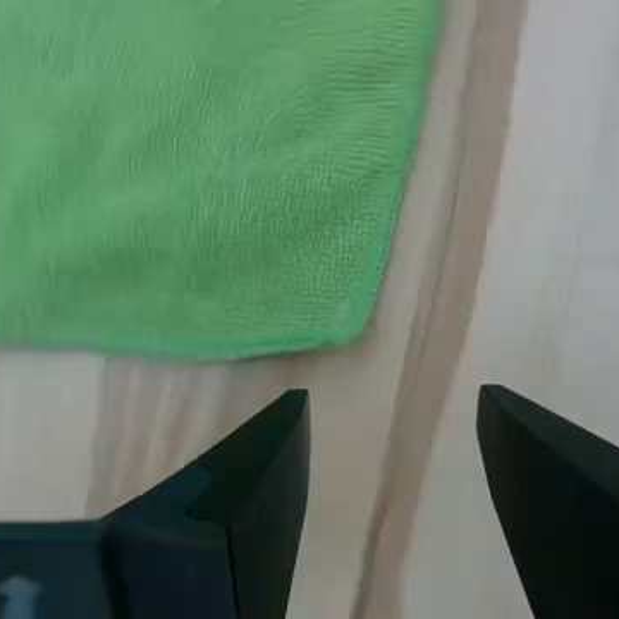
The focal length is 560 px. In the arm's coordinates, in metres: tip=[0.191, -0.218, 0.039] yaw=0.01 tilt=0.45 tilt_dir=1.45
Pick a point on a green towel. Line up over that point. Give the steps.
Green towel: at (97, 174)
Spot straight below the gripper: (365, 400)
Error right in the picture ≈ -0.078 m
Error up in the picture ≈ 0.066 m
Picture right, in the arm's axes = (cos(yaw), sin(yaw)) = (cos(0.01), sin(0.01)) = (1.000, 0.010)
Picture up, in the arm's axes = (-sin(yaw), cos(yaw)) = (-0.010, 1.000)
Move = error right · picture right + error up · picture up = -0.078 · (1.000, 0.010) + 0.066 · (-0.010, 1.000) = (-0.079, 0.065) m
Goal = tip + move = (0.191, -0.218) + (-0.079, 0.065) = (0.112, -0.153) m
Distance to move = √((-0.079)² + 0.065²) = 0.102 m
Lined up to begin with (within 0.02 m)? 0.102 ≥ 0.02, so no
